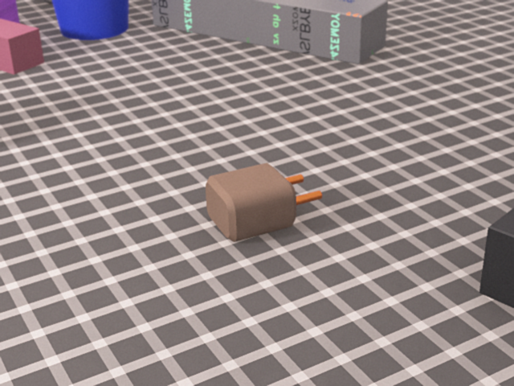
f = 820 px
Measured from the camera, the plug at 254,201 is 374 mm away.
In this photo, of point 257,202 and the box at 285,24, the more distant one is the box at 285,24.
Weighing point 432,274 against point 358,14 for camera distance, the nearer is point 432,274.
